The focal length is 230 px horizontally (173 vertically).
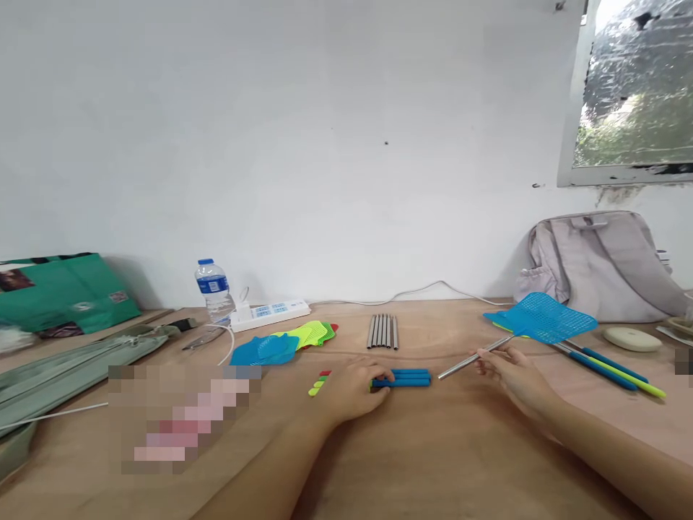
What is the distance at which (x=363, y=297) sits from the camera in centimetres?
72.1

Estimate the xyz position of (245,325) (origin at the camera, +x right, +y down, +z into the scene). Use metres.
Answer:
(-0.254, 0.223, 0.642)

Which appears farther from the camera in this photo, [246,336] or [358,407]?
[246,336]

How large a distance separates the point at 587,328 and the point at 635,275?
365 millimetres

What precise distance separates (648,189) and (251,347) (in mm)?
1187

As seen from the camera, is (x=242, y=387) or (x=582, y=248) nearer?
(x=242, y=387)

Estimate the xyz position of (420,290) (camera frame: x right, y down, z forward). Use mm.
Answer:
(237, 127, 699)

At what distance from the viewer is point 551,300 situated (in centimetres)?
34.2

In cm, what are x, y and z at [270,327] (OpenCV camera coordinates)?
(-19.1, 23.2, 63.6)

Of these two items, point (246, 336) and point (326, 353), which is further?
point (246, 336)

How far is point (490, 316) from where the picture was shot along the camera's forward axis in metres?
0.52

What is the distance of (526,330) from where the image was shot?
1.073 feet

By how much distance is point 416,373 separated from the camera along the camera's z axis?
1.216 ft

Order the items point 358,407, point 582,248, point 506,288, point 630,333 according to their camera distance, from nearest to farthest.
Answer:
point 358,407 < point 630,333 < point 582,248 < point 506,288

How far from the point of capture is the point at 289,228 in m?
0.69

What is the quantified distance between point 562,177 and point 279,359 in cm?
94.0

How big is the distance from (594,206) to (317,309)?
0.91m

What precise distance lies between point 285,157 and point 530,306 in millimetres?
733

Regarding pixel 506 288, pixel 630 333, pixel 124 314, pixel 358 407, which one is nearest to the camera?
pixel 358 407

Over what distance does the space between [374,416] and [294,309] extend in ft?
1.44

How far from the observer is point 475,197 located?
59.8 cm

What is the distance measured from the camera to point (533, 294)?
370 mm

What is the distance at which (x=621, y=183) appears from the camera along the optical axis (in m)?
0.58
